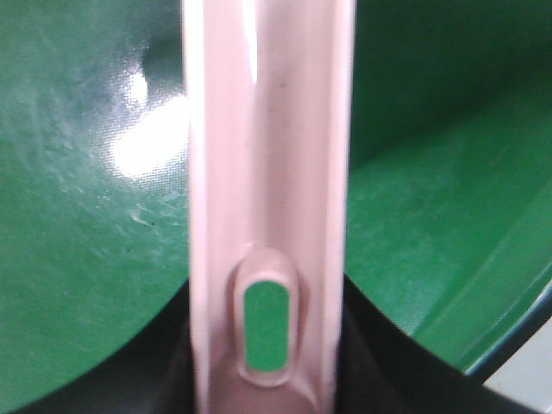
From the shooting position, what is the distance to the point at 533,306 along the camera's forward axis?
0.200 metres

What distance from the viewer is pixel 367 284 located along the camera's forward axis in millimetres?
198

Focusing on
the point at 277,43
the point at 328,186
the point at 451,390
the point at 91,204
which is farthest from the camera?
the point at 91,204

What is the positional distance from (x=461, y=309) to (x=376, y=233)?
0.063 m

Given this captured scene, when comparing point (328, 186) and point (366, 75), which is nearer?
point (328, 186)

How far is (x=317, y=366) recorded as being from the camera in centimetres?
7.0

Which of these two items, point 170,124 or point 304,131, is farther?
point 170,124

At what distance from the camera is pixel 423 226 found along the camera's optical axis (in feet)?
0.602

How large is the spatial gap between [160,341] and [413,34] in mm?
130

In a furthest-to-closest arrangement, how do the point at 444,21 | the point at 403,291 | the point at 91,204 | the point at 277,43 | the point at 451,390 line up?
1. the point at 403,291
2. the point at 91,204
3. the point at 444,21
4. the point at 277,43
5. the point at 451,390

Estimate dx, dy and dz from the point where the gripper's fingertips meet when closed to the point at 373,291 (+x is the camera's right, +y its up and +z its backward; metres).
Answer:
(0.051, -0.018, -0.080)

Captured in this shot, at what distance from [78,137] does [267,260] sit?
104 millimetres

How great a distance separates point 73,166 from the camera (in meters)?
0.172

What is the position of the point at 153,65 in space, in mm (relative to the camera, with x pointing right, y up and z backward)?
(-41, 45, -155)

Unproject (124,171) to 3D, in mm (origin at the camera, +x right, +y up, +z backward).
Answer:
(-57, 7, -173)

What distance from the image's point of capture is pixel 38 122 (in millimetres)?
164

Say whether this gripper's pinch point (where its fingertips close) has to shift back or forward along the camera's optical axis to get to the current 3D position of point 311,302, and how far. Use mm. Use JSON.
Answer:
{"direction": "back", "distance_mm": 25}

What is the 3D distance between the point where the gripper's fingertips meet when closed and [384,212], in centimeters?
8.2

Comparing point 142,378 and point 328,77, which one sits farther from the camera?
point 328,77

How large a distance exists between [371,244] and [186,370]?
133mm

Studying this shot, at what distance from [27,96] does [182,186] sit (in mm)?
66

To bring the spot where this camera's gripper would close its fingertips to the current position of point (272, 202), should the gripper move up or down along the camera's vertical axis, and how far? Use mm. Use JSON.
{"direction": "up", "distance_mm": 27}

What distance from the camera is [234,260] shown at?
105 mm

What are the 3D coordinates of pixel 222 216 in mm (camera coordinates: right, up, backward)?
(-10, -7, -104)

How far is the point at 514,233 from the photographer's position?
0.610 ft

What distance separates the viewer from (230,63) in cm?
10.6

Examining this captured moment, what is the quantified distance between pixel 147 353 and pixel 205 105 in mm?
51
